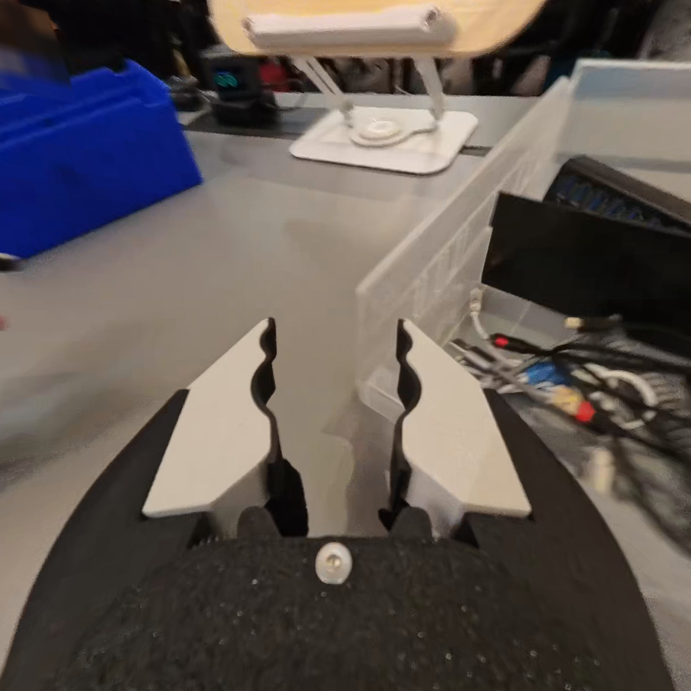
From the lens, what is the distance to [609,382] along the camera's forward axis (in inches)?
6.93

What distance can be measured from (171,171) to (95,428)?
336 mm

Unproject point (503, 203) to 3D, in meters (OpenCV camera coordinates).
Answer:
(0.097, -0.087, 0.193)

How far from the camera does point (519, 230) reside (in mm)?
199

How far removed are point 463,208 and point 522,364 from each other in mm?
101

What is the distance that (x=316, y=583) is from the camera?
0.153 ft

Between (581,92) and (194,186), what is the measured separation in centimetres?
43.0

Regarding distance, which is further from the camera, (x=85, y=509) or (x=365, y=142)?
(x=365, y=142)

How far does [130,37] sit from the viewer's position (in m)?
0.95

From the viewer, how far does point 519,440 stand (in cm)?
7.5

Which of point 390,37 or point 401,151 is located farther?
point 401,151

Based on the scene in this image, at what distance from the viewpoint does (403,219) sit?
324mm

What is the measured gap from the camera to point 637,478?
16.4 cm

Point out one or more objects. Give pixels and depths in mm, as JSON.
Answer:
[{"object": "black divider", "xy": [591, 263], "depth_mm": 190}]

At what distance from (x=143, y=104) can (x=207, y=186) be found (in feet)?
0.33

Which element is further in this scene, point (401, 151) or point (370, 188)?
point (401, 151)

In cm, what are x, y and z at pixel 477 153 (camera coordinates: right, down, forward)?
(16.1, -23.5, 38.4)

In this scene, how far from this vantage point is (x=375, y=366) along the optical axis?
0.538 ft
